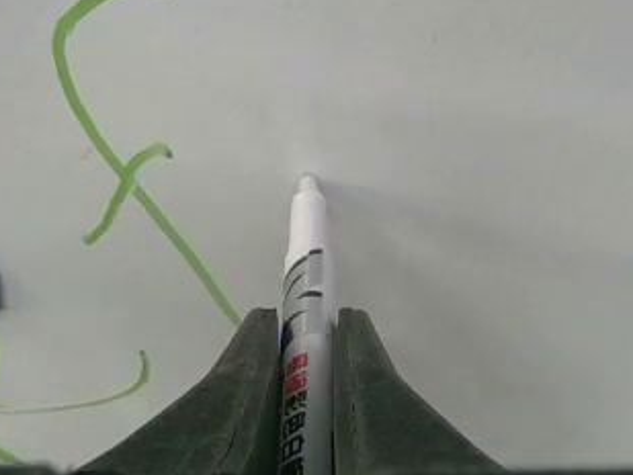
(1) Is it the case that the spot at pixel (x=212, y=441) is closer to the camera than the spot at pixel (x=443, y=13)? Return a boolean.
Solution: true
(2) Is it the case that the spot at pixel (x=89, y=160) is closer to the camera than the spot at pixel (x=394, y=420)? Return a boolean.
Solution: false
(3) Tell me the distance between the camera and the spot at pixel (x=500, y=50). In inches, please.
Solution: 7.0 in
